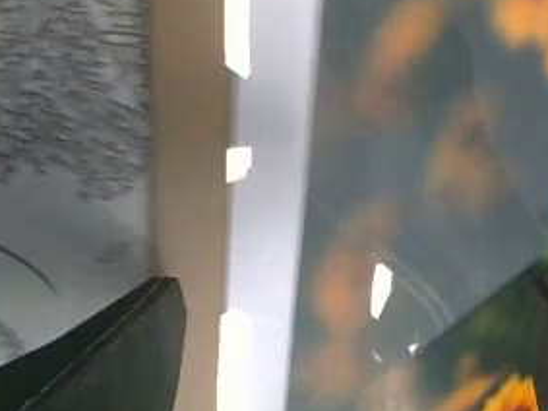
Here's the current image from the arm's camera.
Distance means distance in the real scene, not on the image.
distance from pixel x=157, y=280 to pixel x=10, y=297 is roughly 0.9 inches
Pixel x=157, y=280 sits 5.6 inches from the camera.
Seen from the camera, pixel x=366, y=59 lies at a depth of 6.3 inches.
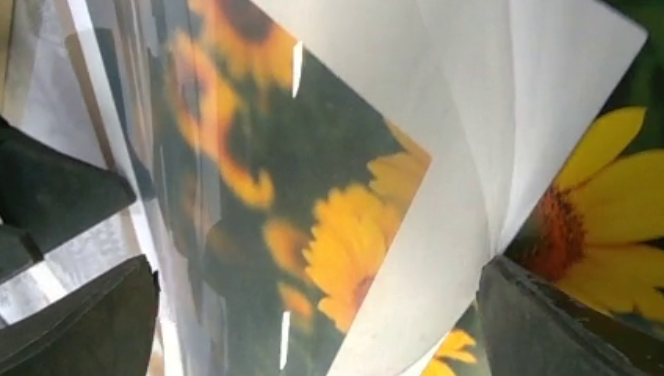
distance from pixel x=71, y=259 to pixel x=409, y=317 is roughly 11.2 inches
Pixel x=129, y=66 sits 9.8 inches from the camera.
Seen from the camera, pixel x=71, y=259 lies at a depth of 16.0 inches.
